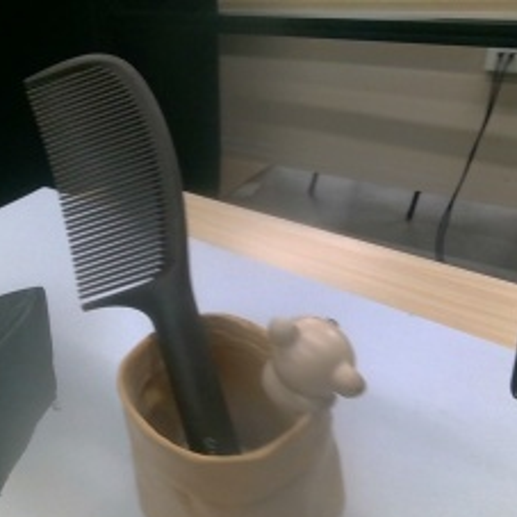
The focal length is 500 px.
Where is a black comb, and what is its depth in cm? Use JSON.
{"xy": [105, 140], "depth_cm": 20.0}
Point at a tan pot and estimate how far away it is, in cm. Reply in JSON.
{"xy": [258, 497], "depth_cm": 15.4}
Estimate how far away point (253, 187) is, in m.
2.141
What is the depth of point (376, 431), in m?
0.242
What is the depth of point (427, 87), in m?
1.276
